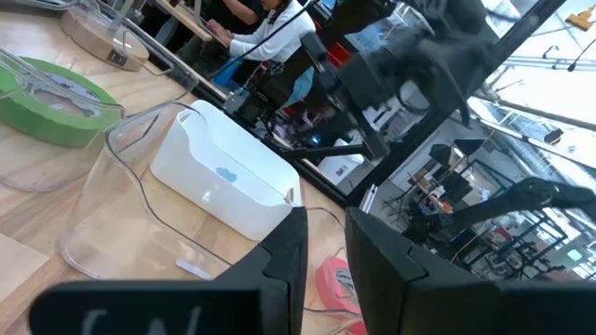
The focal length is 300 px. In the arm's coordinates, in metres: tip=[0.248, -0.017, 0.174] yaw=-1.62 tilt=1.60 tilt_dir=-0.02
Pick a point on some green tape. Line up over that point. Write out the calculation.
Green tape: pixel (65, 129)
Spot straight below the gripper: below the picture
Offset right in the picture ≈ -0.191 m
Offset up in the picture ≈ 0.205 m
Picture right, in the arm's axes = (cos(yaw), sin(yaw)) = (cos(-1.62), sin(-1.62)) = (-0.049, -0.999)
Picture up, in the arm's axes = (-sin(yaw), cos(yaw)) = (0.999, -0.049)
Move = offset right × picture right + offset up × picture up = -0.191 × (-0.049, -0.999) + 0.205 × (0.999, -0.049) = (0.214, 0.181) m
Goal = tip + move = (0.248, -0.017) + (0.214, 0.181) = (0.462, 0.164) m
Length of the move = √(0.214² + 0.181²) = 0.280 m
Lined up before moving (within 0.02 m)? 0.280 ≥ 0.02, so no
